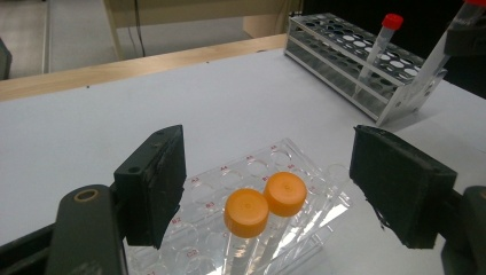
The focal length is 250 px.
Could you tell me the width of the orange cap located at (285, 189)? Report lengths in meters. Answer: 0.020m
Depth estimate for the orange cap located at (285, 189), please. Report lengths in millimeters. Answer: 123mm
